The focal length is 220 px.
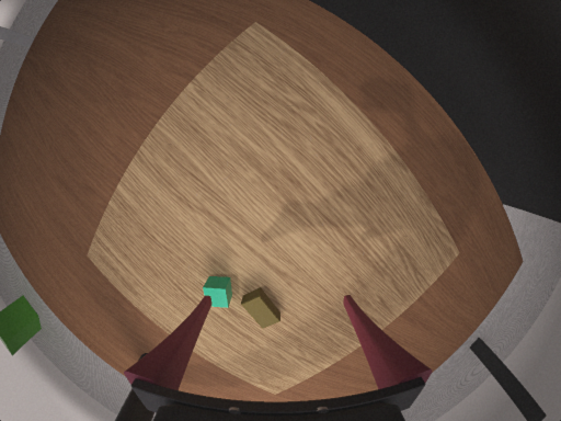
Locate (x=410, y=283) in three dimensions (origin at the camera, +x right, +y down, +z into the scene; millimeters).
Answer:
(191, 107, 268)

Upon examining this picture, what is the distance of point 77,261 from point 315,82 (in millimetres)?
470

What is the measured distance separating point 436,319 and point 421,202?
0.239m

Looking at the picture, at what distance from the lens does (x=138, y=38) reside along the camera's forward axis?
188mm

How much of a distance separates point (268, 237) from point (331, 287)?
0.351ft

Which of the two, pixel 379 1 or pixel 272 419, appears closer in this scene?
pixel 272 419

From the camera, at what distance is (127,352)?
0.311m

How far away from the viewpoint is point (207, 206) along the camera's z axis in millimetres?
241

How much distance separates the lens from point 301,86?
21.2 centimetres

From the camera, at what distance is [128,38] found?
186 mm

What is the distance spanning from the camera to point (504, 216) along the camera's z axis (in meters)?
0.248

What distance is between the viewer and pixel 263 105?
8.53 inches

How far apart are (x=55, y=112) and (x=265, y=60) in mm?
376

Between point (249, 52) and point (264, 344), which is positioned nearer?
point (249, 52)

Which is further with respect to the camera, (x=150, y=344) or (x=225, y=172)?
(x=150, y=344)

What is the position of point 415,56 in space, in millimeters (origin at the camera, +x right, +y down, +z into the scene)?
(264, -300, 290)

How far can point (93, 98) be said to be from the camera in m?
0.204
